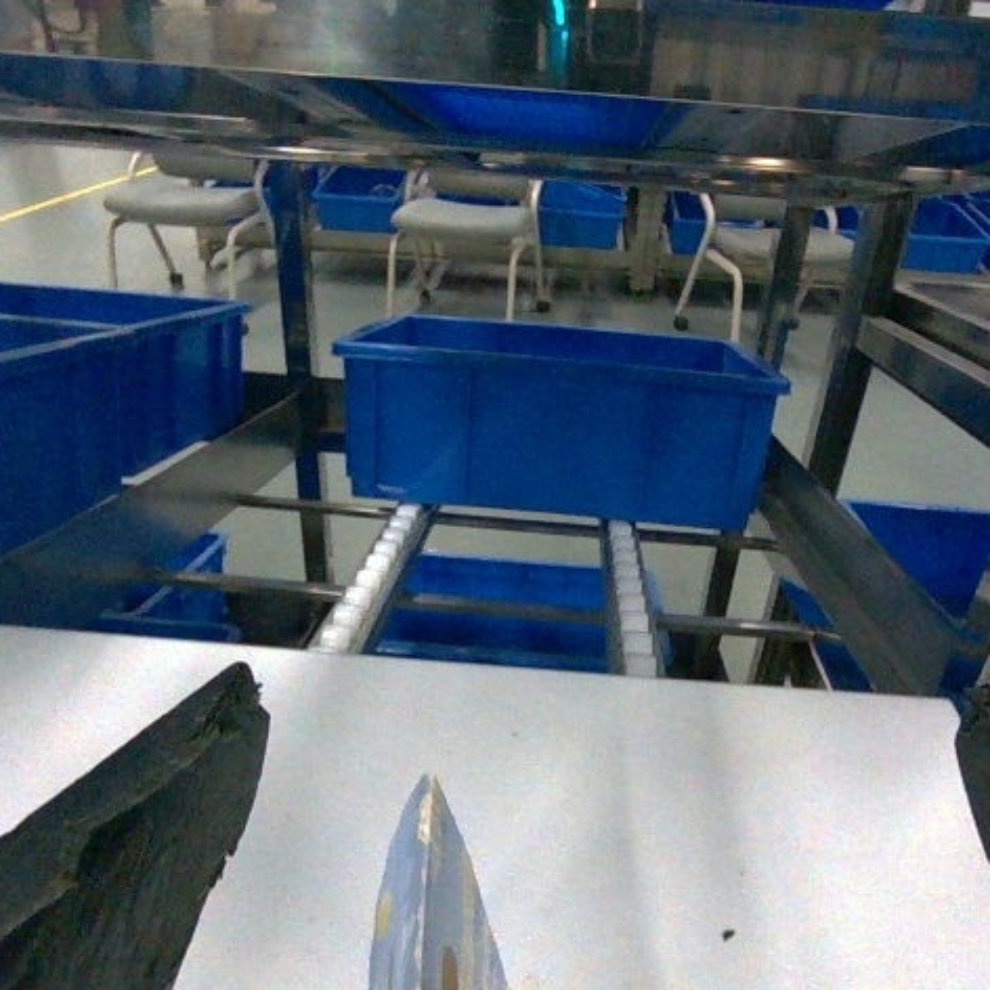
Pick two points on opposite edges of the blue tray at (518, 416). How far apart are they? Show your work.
Physical size ≈ 44.2 cm
Endpoints: (346, 402), (768, 438)
Size in pixels = √((768 - 346)² + (438 - 402)²) = 424 px
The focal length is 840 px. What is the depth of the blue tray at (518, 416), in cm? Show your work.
Depth = focal length × physical size / size in pixels = 840 × 44.2 / 424 = 87.6 cm
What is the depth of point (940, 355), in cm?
82.6
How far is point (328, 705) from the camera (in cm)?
45.6
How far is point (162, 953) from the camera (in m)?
0.079
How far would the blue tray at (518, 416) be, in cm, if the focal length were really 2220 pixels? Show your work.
Depth = focal length × physical size / size in pixels = 2220 × 44.2 / 424 = 231.4 cm
